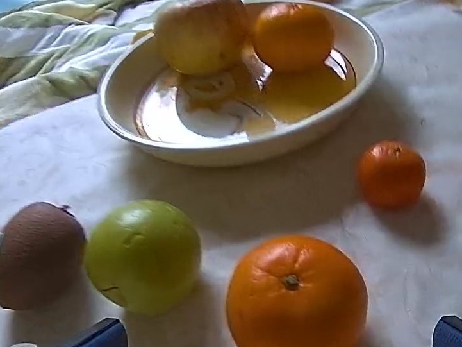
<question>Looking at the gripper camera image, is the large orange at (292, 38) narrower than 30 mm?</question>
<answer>no</answer>
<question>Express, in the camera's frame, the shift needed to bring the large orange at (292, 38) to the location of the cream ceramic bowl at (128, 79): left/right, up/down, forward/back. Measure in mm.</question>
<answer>left 123 / down 16 / forward 31</answer>
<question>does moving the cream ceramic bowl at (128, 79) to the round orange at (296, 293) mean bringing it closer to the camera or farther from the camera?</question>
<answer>closer</answer>
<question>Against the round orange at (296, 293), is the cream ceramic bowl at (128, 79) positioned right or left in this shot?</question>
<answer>left</answer>
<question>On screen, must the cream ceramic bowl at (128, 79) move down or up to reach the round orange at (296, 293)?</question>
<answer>down</answer>
